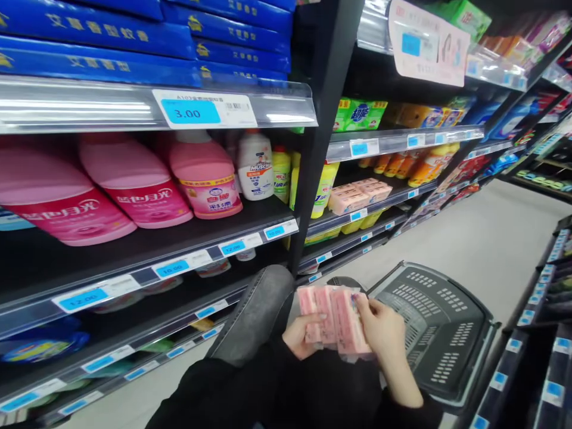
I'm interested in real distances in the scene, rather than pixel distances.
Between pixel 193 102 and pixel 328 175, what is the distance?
29.3 cm

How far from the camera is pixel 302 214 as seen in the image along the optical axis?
16.62 inches

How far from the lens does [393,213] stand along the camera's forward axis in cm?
102.5

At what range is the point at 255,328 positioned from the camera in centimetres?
40.1

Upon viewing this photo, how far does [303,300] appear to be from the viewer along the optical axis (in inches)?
13.91

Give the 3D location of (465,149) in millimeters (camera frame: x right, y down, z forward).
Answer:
(729, -354, 666)

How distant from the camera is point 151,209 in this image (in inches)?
14.69

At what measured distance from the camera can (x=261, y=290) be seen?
1.574 feet

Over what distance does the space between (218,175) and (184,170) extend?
0.160ft

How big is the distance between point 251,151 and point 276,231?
8.73 inches

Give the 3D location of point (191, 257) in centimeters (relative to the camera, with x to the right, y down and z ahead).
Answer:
(-16.5, 10.2, 37.8)

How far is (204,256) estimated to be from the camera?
38.5cm

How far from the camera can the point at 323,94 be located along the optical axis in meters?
0.22

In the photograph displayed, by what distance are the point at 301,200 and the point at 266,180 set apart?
126 millimetres

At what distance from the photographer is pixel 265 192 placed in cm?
48.8

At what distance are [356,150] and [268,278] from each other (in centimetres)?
45.0

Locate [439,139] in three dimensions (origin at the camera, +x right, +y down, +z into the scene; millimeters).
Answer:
(419, -270, 456)

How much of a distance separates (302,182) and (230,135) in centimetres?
19.3
